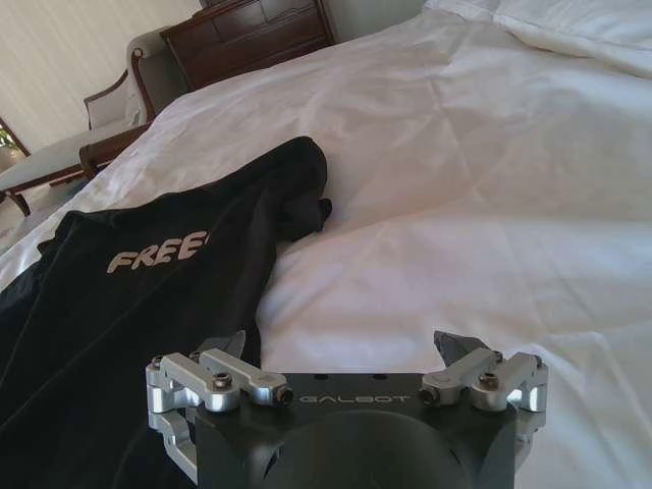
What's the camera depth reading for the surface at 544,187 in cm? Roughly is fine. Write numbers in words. thirty-eight centimetres
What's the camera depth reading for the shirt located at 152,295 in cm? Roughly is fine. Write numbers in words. forty-four centimetres
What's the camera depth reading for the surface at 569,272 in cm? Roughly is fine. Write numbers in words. twenty-eight centimetres
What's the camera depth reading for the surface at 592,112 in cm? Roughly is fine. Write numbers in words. forty-four centimetres
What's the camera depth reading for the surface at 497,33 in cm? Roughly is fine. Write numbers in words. seventy-eight centimetres
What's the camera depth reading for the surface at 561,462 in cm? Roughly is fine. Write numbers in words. twenty centimetres
